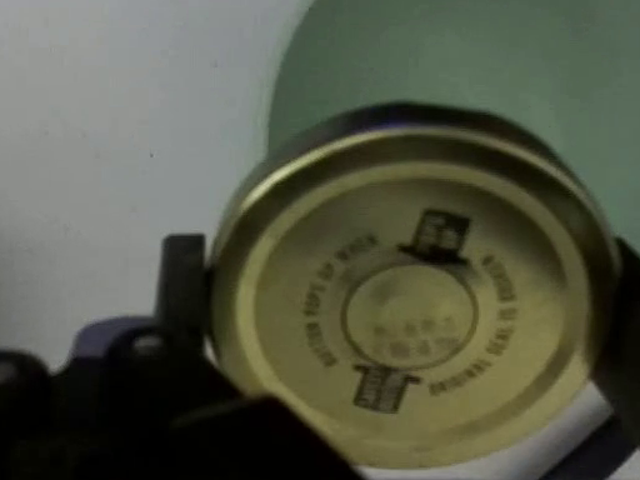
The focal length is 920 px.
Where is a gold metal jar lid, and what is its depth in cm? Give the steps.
Pixel: (414, 250)
Endpoints: (252, 175), (580, 387)
Apparent span = sqrt((580 - 252)^2 + (387 - 175)^2) = 391 px
Actual span ≈ 6.6 cm
Depth = focal length * actual span / apparent span = 920 * 6.6 / 391 = 15.5 cm
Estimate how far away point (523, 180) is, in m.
0.137
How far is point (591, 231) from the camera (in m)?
0.142
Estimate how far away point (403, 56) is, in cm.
32.4
